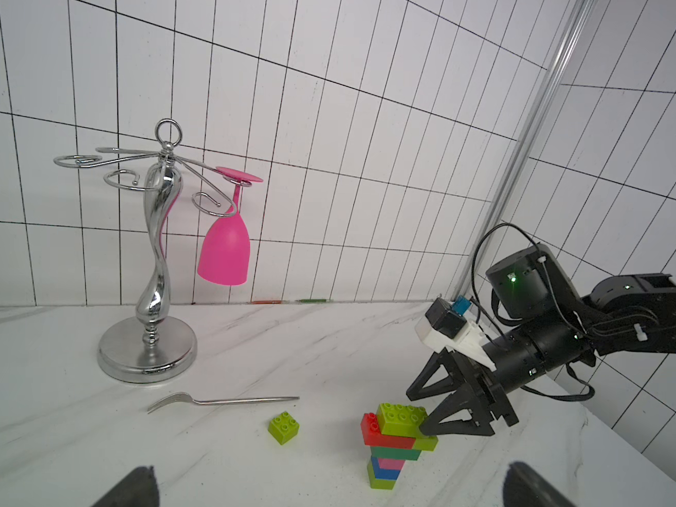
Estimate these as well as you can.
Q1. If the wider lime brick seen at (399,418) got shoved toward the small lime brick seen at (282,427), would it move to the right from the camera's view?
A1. No

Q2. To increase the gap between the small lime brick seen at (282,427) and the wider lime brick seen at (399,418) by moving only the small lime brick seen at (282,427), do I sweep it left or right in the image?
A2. Left

